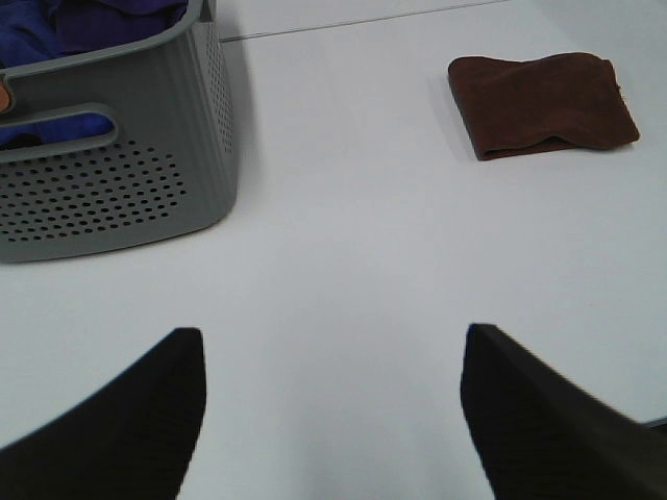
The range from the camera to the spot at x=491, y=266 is 0.44 metres.
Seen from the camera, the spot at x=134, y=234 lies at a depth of 0.44 metres.
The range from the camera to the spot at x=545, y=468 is 0.08 metres.
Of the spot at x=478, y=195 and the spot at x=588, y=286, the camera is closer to the spot at x=588, y=286.
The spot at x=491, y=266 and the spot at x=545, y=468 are 0.37 metres apart.
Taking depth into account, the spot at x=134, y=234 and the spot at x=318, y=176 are 0.18 metres apart.
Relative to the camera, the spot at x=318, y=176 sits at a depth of 0.51 metres.
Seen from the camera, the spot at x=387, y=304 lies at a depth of 0.42 metres.
